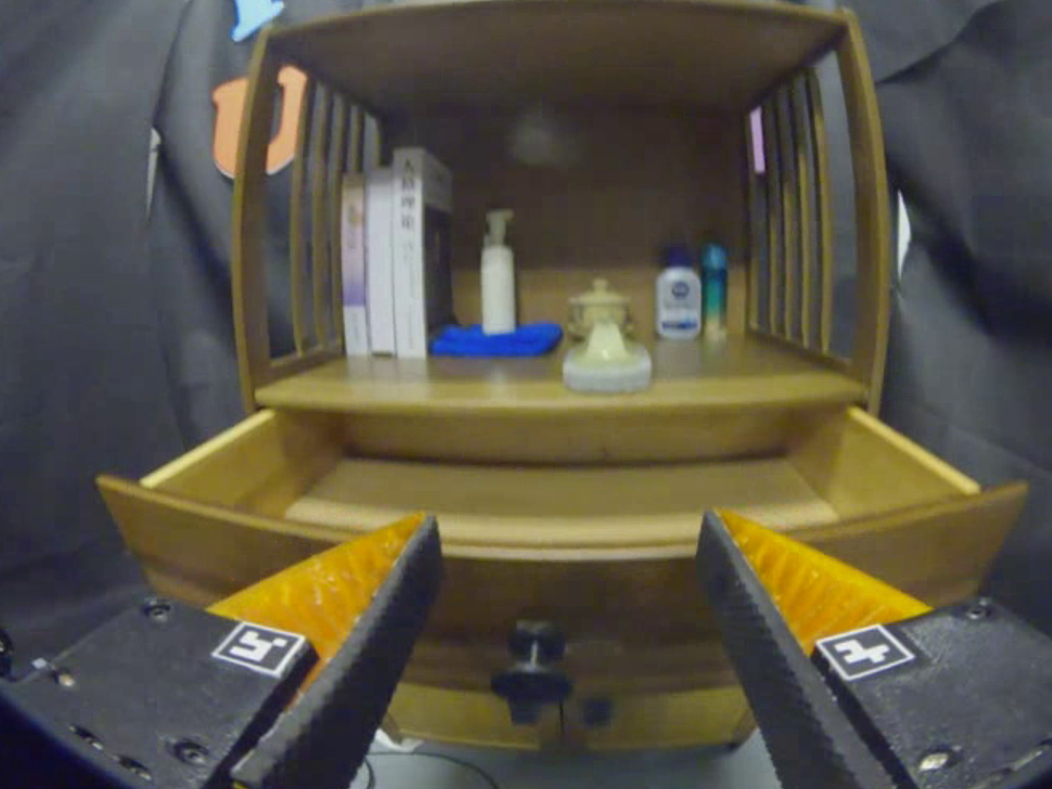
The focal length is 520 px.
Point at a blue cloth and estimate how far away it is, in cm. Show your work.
Position in the image: (512, 343)
Edges: (433, 339), (560, 339)
Apparent size = 560 - 433 = 127 px
Real size ≈ 14.9 cm
Distance = focal length · real size / apparent size = 520 · 14.9 / 127 = 61.0 cm
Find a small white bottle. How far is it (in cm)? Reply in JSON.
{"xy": [677, 303], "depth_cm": 69.1}
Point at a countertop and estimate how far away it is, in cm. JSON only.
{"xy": [728, 384], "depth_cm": 43.4}
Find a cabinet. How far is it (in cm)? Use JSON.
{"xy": [568, 55], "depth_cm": 48.7}
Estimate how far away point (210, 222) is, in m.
0.971
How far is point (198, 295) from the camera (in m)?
1.007
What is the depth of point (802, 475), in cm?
44.3
